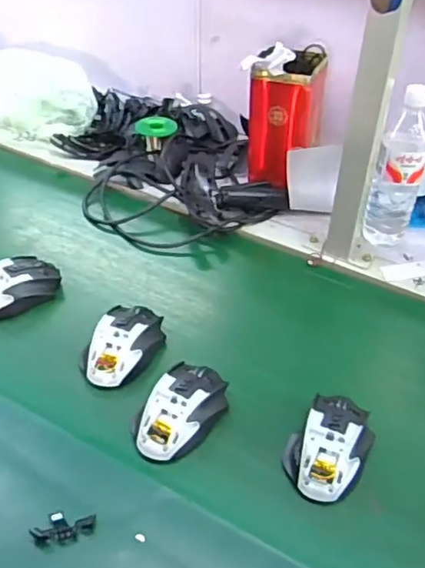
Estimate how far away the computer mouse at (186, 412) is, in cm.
56.9
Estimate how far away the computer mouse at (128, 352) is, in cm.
63.8
